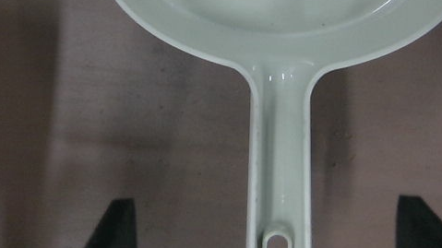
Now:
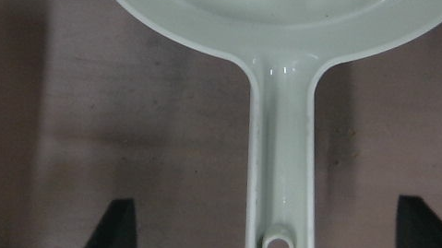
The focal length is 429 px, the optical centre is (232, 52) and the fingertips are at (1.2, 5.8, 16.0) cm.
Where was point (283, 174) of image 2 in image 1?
[282, 174]
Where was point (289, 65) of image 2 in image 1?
[287, 72]
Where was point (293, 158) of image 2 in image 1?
[291, 158]
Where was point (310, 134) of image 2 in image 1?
[306, 136]
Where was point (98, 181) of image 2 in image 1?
[106, 182]
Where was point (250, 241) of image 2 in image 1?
[251, 237]
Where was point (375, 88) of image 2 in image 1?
[369, 93]
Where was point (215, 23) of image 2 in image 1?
[217, 32]
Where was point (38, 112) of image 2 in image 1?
[50, 116]
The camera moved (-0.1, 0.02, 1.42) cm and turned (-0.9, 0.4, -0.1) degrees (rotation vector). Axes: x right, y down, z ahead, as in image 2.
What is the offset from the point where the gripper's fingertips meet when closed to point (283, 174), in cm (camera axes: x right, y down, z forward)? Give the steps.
In image 1: (282, 174)
Lens distortion: small
Without the rotation = (282, 174) rotated by (0.9, -0.4, 0.1) degrees = (279, 167)
Disparity in y = 167 - 174 = -7 px, too small to triangulate
Depth by eye ≈ 19.7 cm
Right of the camera = (x - centre x) × depth / focal length = (283 - 232) × 19.7 / 429 = 2.3 cm
Down from the camera = (y - centre y) × depth / focal length = (174 - 52) × 19.7 / 429 = 5.6 cm
Offset = (right, down, depth) - fingertips = (2.3, 5.6, 19.7) - (1.2, 5.8, 16.0) = (1.1, -0.2, 3.7) cm
Is that point where the fingertips would close? no
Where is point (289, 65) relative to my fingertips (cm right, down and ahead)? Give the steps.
In image 1: (287, 72)
Lens distortion: small
Without the rotation = (287, 72) rotated by (0.9, -0.4, 0.1) degrees = (284, 65)
Disparity in x = 284 - 289 = -5 px, too small to triangulate
Depth by eye ≈ 20.1 cm
Right of the camera = (x - centre x) × depth / focal length = (289 - 232) × 20.1 / 429 = 2.7 cm
Down from the camera = (y - centre y) × depth / focal length = (65 - 52) × 20.1 / 429 = 0.6 cm
Offset = (right, down, depth) - fingertips = (2.7, 0.6, 20.1) - (1.2, 5.8, 16.0) = (1.5, -5.2, 4.1) cm
Is that point where the fingertips would close? no
